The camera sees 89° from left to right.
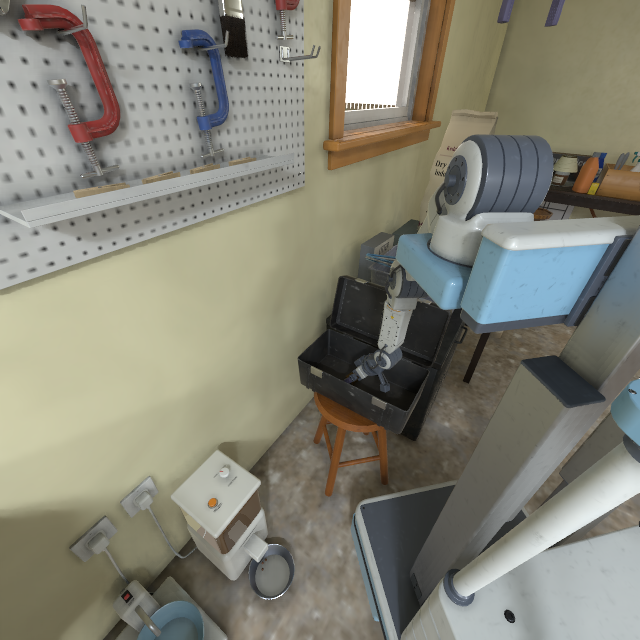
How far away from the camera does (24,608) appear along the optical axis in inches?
27.45

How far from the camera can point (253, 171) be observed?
0.666m

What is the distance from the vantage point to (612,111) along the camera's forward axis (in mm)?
2410

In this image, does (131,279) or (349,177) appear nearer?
(131,279)

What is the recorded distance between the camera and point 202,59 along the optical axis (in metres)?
0.598

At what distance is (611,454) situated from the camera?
275 millimetres

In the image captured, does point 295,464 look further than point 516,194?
Yes

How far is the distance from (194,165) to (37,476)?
2.248ft

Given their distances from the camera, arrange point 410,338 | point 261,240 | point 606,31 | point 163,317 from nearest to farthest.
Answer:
point 163,317, point 261,240, point 410,338, point 606,31

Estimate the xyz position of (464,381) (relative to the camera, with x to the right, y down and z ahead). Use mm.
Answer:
(812, 346, 1809)

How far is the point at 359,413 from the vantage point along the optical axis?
1.054 m

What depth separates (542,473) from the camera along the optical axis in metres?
0.471

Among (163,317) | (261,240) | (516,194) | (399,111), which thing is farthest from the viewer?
(399,111)

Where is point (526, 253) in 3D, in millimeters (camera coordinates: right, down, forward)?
(217, -70, 339)

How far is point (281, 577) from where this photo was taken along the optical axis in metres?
1.072

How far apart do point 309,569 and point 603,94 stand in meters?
3.558

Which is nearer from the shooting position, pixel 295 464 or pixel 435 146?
pixel 295 464

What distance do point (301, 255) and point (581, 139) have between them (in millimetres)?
2857

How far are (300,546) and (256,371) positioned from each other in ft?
2.109

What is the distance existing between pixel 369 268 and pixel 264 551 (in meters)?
1.066

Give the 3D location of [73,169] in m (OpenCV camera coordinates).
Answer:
(-0.376, -0.230, 0.491)

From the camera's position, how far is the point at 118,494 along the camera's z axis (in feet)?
2.658

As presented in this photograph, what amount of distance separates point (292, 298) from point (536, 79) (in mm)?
2910
